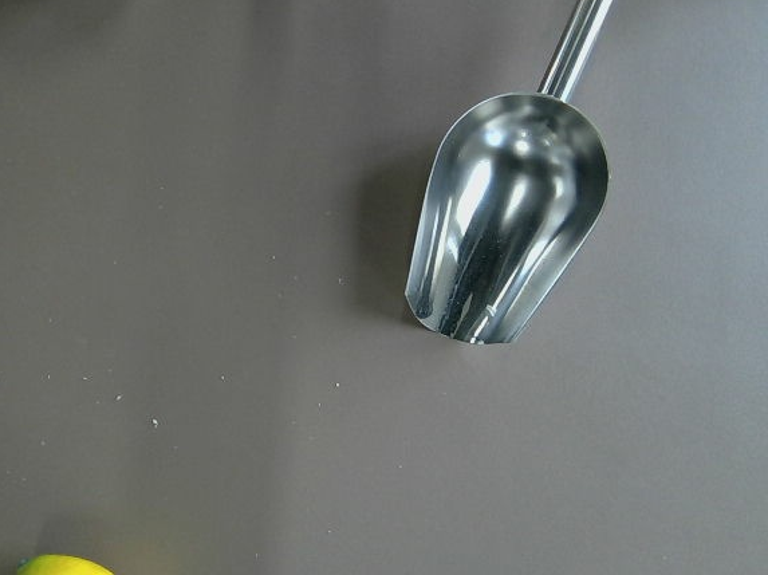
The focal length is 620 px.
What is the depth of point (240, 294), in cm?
38.2
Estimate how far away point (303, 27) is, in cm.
39.5
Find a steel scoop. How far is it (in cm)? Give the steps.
Pixel: (505, 221)
Edge pixels: (463, 114), (606, 161)
Apparent size = sqrt((606 - 463)^2 + (161 - 114)^2) = 151 px
Real size ≈ 8.2 cm
Distance = focal length * real size / apparent size = 620 * 8.2 / 151 = 33.7 cm
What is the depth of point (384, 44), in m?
0.39
